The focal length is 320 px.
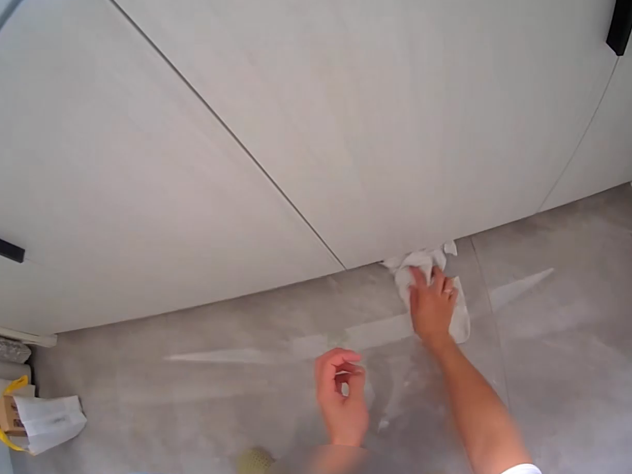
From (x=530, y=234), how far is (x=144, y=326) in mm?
990

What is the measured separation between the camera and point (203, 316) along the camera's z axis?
28.73 inches

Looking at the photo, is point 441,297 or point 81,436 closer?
point 441,297

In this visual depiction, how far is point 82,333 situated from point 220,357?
62.4 cm

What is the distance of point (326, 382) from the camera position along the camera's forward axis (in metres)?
0.367

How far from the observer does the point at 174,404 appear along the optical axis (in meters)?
0.690

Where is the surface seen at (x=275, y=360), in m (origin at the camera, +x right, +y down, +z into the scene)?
(-0.087, 0.270, 0.654)

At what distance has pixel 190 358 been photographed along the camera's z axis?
0.713m

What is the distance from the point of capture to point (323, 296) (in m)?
0.676

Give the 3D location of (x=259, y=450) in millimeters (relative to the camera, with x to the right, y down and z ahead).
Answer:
(-118, 471, 580)

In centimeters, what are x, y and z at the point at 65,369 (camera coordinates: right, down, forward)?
(-95.1, 50.7, 85.4)

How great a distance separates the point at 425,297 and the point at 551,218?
1.117 feet

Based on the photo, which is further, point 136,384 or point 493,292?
point 136,384

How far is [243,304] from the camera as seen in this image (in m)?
0.717

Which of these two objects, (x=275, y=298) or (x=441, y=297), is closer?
(x=441, y=297)

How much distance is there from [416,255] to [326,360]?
308 mm

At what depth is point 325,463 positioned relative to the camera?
32.8cm

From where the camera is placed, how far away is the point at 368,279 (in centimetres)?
66.6

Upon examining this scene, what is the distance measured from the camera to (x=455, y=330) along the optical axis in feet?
1.801

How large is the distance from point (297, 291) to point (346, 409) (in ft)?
1.233

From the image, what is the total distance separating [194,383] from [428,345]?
55.7 cm
